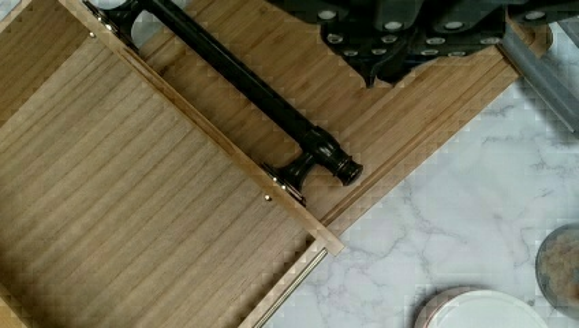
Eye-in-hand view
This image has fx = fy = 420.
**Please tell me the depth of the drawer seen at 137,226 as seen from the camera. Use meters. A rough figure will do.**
0.44

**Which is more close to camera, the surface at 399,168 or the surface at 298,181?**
surface at 298,181

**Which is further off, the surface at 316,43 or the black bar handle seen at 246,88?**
surface at 316,43

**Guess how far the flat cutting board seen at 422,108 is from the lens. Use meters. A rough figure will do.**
0.43

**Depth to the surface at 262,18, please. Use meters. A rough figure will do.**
0.46

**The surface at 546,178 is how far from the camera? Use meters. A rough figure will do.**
0.43

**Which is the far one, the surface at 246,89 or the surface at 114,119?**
surface at 114,119

